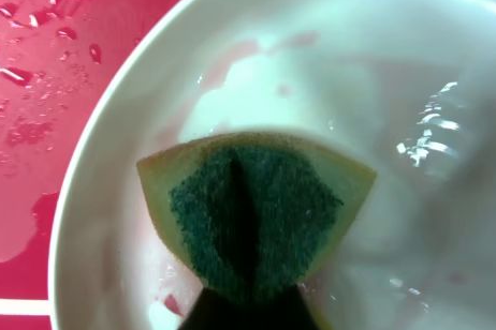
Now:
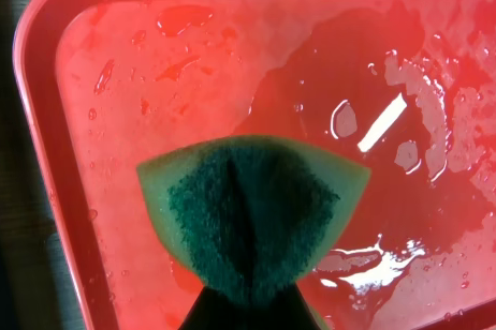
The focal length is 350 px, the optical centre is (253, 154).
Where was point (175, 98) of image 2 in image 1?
out of view
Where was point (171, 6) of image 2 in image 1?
out of view
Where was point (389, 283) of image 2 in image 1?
out of view
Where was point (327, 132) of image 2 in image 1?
hidden
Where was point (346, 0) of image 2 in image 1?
out of view
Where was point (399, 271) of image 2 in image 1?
out of view
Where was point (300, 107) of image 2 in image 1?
hidden
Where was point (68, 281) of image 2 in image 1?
out of view
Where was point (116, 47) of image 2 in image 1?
out of view
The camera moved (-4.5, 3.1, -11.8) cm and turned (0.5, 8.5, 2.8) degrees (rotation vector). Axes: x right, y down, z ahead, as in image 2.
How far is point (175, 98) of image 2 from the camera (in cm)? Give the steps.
Match in image 1: out of view, so can't triangulate
Estimated depth ~ 19.1 cm
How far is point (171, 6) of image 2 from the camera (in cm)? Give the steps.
Match in image 1: out of view, so can't triangulate
Estimated depth ~ 18.0 cm
